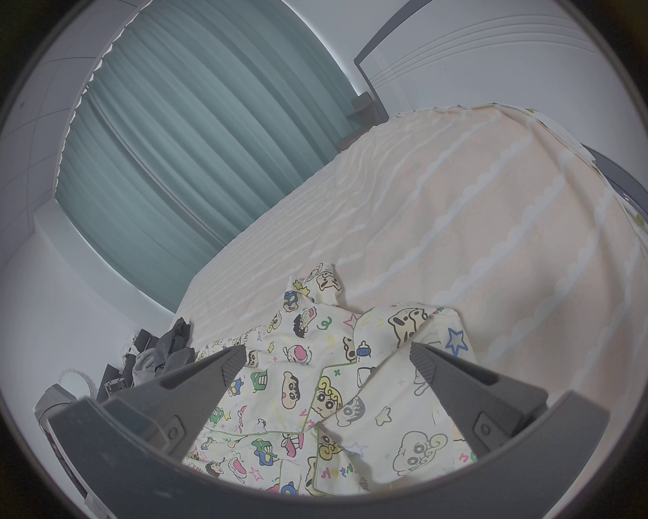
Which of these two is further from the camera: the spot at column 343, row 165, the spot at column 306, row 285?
The spot at column 343, row 165
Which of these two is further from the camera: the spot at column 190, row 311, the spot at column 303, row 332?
The spot at column 190, row 311
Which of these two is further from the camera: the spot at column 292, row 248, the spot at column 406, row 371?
The spot at column 292, row 248
